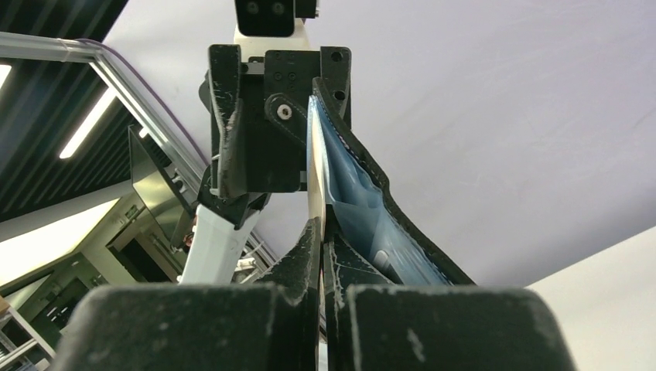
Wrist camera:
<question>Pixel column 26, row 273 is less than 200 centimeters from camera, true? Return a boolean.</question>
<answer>false</answer>
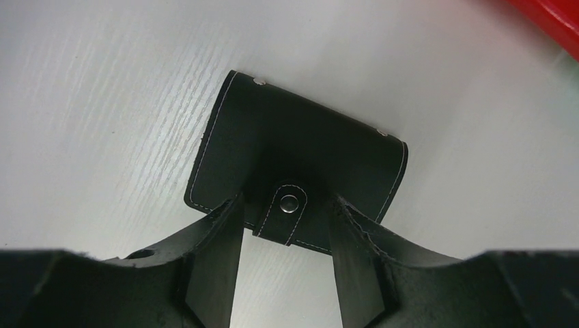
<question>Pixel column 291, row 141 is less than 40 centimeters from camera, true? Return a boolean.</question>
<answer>true</answer>
